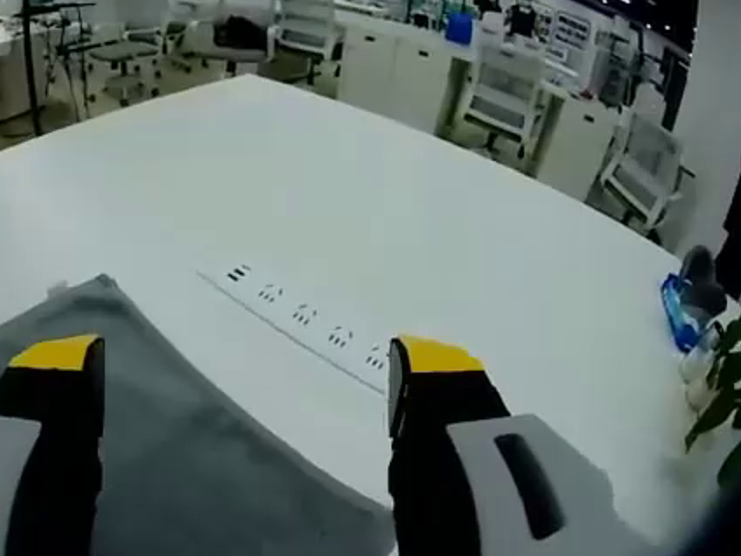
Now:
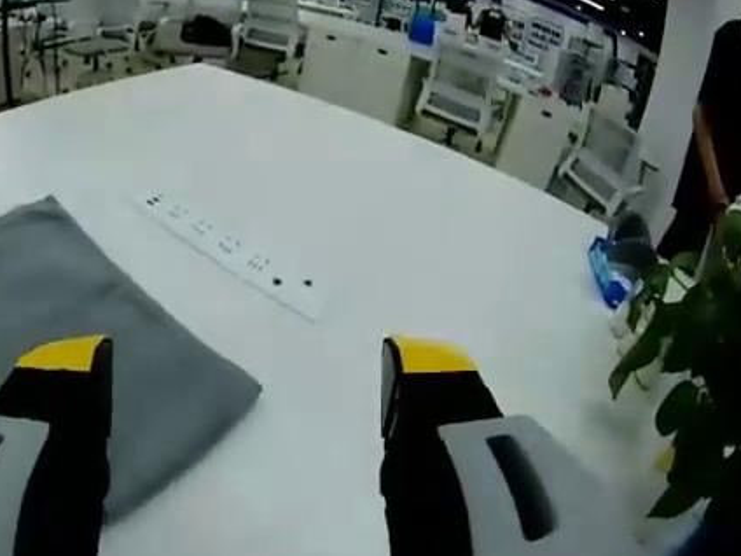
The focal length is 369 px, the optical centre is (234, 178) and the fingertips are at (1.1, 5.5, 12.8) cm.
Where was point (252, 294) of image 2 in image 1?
[344, 381]
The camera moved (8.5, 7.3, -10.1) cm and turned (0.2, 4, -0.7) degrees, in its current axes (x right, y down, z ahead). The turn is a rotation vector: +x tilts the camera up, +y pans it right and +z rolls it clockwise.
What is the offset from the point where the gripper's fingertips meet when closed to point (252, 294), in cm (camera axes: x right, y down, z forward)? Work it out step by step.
Match in image 1: (344, 381)
Lens distortion: too large to triangulate
Depth by eye ≈ 36.8 cm
Right of the camera ≈ 1.9 cm
Down from the camera ≈ 12.0 cm
Offset = (right, down, depth) - fingertips = (1.9, 12.0, 36.8) - (1.1, 5.5, 12.8) = (0.8, 6.5, 24.0) cm
Between the fingers? no
